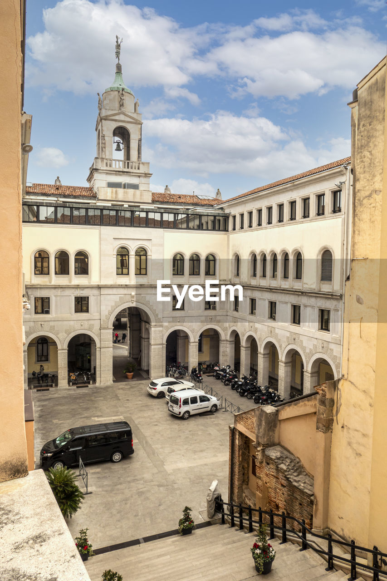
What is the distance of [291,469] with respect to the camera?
34.9ft

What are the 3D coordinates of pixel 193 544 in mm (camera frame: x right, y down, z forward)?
(12, 6951, 11062)

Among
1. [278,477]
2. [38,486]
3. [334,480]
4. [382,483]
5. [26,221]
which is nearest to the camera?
[38,486]

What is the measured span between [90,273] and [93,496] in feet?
59.4

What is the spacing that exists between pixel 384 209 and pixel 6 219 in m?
6.53

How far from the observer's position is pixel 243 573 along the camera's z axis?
8.61 metres

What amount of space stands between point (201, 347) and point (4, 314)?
32688mm

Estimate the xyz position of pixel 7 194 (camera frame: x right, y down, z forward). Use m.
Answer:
(-2.07, -1.07, 4.49)

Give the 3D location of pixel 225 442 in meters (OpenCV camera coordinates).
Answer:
(1.64, 7.74, 20.64)

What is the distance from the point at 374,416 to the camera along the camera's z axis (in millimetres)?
7785

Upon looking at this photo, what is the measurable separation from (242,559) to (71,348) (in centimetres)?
2829

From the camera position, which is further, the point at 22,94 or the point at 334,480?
the point at 22,94

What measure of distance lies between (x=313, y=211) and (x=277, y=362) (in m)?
13.7

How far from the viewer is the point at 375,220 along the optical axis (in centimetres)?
776

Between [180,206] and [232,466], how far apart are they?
26.5 m

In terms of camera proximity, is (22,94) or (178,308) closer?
(22,94)

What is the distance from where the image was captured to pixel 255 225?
101 feet

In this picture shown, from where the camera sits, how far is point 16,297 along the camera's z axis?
4551 mm

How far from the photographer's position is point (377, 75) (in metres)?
7.69

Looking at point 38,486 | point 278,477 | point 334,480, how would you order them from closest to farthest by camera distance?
point 38,486 → point 334,480 → point 278,477

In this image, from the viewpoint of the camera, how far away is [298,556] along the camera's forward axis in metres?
8.95

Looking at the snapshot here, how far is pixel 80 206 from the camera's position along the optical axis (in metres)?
30.1

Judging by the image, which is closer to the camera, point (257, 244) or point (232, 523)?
point (232, 523)
